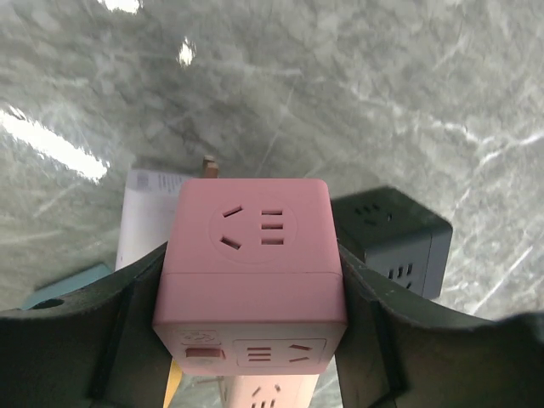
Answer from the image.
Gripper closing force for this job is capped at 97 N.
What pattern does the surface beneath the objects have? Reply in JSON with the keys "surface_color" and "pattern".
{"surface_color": "grey", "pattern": "marbled with pale veins"}

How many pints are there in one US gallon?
There are eight US pints in one US gallon.

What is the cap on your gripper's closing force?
97 N

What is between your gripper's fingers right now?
A pink cube-shaped power socket is between the fingers.

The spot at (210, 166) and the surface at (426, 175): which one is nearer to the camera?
spot at (210, 166)

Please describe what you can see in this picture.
Dark gripper fingers surround a pink socket cube above a glossy grey marbled surface, with a black socket block, a white item and other objects nearby.

